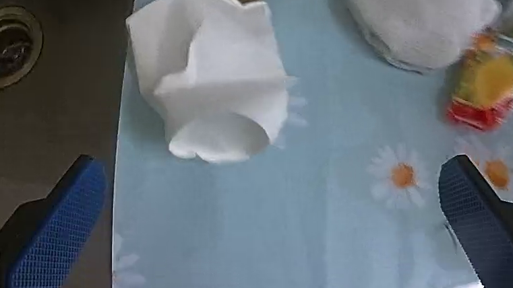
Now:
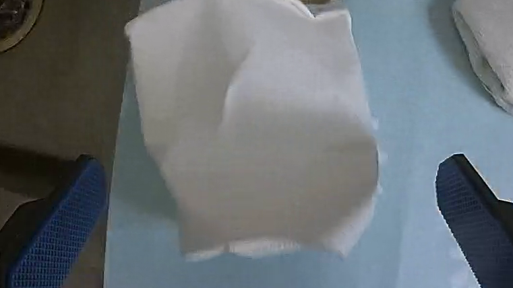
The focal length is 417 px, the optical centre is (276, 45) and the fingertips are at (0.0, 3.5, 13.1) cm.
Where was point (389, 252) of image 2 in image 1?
[320, 170]
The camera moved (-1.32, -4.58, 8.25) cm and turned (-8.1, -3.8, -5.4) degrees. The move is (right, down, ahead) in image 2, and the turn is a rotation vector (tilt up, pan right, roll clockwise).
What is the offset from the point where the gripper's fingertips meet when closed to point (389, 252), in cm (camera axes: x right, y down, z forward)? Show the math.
Same point in image 1: (320, 170)
Lens distortion: too large to triangulate
Depth by eye ≈ 15.2 cm
Right of the camera ≈ 4.7 cm
Down from the camera ≈ 8.5 cm
From the fingertips = (right, down, depth) - fingertips = (4.7, 8.5, 15.2) - (0.0, 3.5, 13.1) = (4.7, 5.0, 2.1) cm
Between the fingers? no
